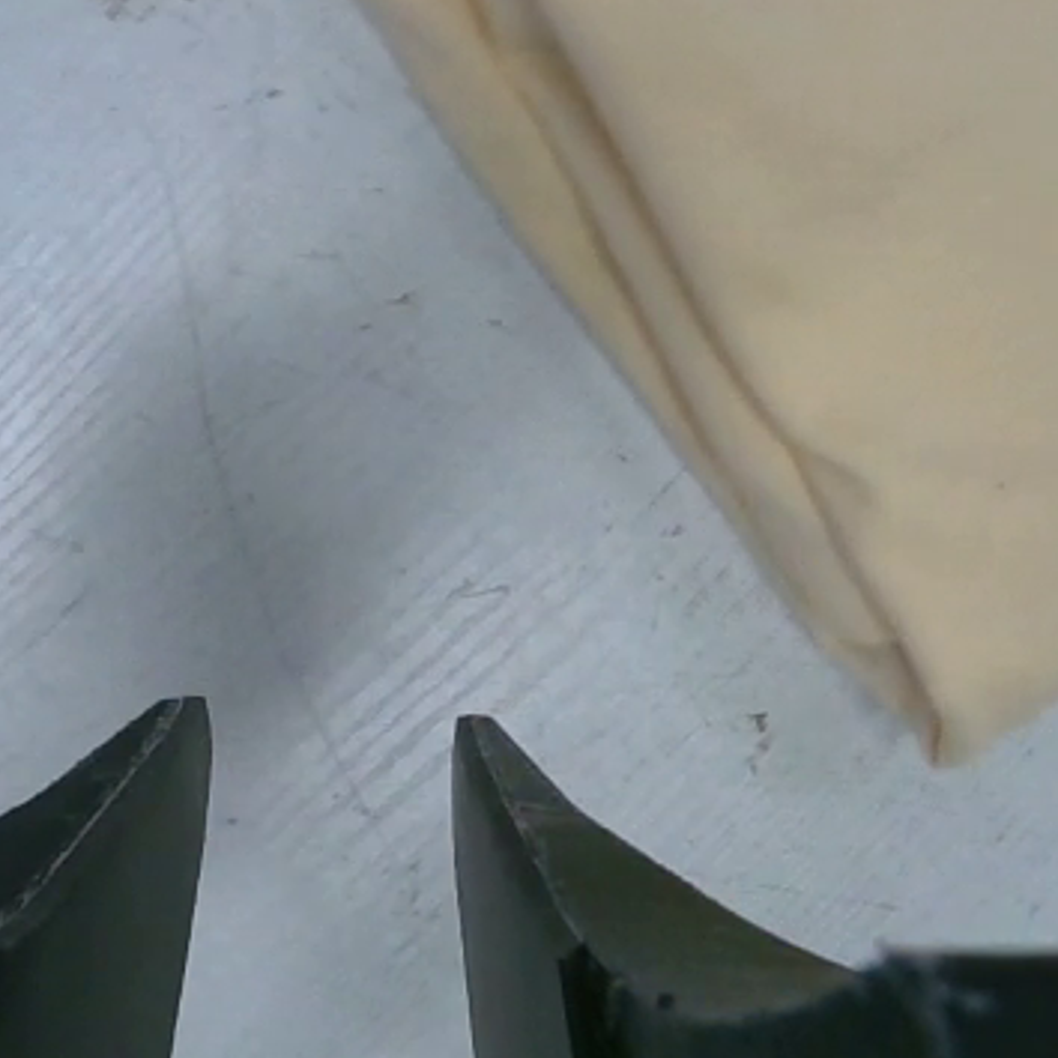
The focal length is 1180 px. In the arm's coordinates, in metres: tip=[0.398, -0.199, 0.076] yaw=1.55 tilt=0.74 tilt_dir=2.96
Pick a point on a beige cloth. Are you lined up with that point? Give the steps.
Beige cloth: at (945, 437)
Going straight down, the gripper lands at: (290, 645)
Gap right in the picture ≈ 0.103 m
Gap up in the picture ≈ 0.038 m
Picture right, in the arm's axes = (cos(yaw), sin(yaw)) = (cos(1.55), sin(1.55)) = (0.021, 1.000)
Picture up, in the arm's axes = (-sin(yaw), cos(yaw)) = (-1.000, 0.021)
Move = gap right × picture right + gap up × picture up = 0.103 × (0.021, 1.000) + 0.038 × (-1.000, 0.021) = (-0.036, 0.104) m
Goal = tip + move = (0.398, -0.199) + (-0.036, 0.104) = (0.362, -0.095) m
Length of the move = √((-0.036)² + 0.104²) = 0.110 m
Lined up (within 0.02 m)? 0.110 ≥ 0.02, so no
